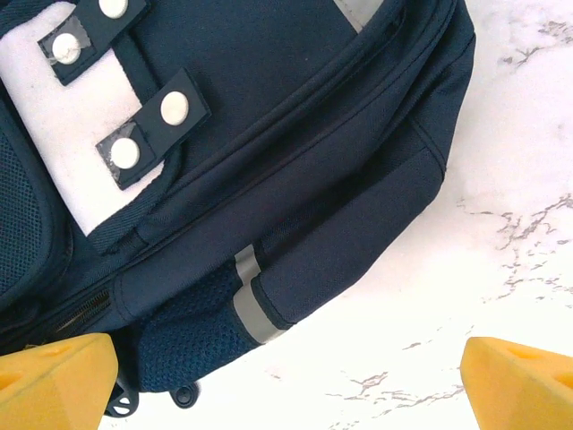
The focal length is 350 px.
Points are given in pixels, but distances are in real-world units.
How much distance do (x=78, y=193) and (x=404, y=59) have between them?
12.5cm

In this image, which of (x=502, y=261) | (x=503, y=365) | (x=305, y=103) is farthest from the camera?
(x=502, y=261)

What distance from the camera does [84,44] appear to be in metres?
0.123

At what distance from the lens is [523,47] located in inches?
6.24

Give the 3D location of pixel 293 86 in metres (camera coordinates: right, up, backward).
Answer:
(0.002, 0.042, -0.116)

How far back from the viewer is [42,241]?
0.127 metres

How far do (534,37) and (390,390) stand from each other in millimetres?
177

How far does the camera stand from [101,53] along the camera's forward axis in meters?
0.122

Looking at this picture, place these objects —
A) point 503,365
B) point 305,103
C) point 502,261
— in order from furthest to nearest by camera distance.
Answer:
point 502,261
point 305,103
point 503,365

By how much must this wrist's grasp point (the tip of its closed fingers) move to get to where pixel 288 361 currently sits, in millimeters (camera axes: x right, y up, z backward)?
(-1, -40, -87)

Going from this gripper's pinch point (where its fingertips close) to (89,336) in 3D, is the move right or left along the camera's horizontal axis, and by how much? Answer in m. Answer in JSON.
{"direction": "left", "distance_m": 0.050}

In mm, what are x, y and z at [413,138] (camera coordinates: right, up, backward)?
(45, 28, -126)

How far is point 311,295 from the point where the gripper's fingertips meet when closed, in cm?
2.6

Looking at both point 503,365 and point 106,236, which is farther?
point 106,236

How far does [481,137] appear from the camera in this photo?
0.162 metres

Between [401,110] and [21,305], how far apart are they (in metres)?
0.164

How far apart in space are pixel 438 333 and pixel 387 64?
0.122 m

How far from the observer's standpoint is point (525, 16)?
6.25 inches

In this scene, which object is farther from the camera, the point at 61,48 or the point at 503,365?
the point at 61,48

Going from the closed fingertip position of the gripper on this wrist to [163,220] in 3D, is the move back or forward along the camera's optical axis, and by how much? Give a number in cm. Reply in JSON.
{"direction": "forward", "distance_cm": 3.0}

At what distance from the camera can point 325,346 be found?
17.6cm

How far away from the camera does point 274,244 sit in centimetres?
13.1

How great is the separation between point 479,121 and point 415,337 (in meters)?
0.106

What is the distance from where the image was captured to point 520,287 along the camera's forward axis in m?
0.155

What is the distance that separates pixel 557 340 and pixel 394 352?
6.9 centimetres

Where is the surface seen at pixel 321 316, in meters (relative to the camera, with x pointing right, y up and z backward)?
(0.017, -0.052, -0.177)

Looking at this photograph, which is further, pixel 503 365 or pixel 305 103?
pixel 305 103
